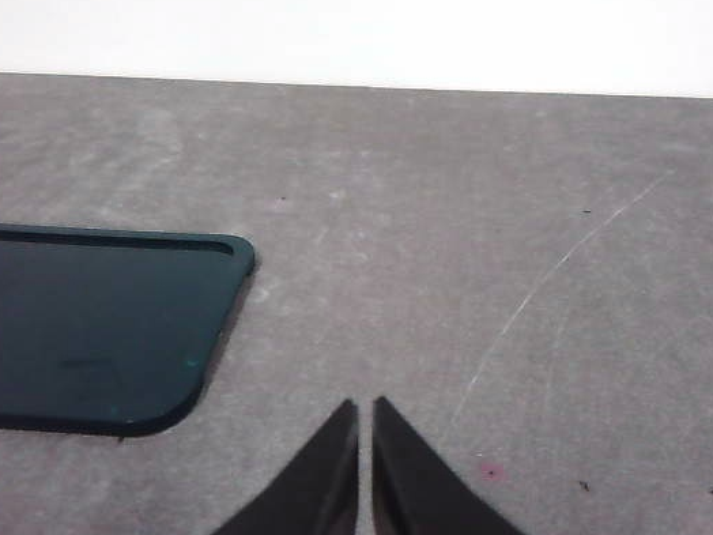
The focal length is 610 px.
Estimate depth: the dark tray at 65,328.
Answer:
32.4cm
What's the camera's distance to pixel 638,520?
Answer:
23.4cm
What distance separates pixel 18,517 from the camera?
Answer:
23.4cm
